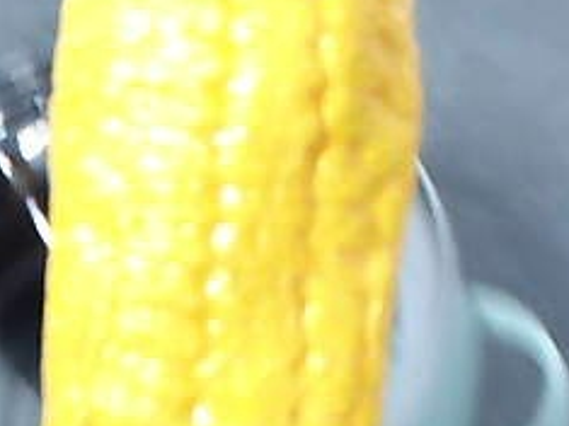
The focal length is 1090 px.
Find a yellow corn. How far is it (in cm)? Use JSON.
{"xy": [226, 269], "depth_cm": 9.7}
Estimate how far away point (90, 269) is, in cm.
10.0
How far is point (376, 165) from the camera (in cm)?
9.9
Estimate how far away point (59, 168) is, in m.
0.103
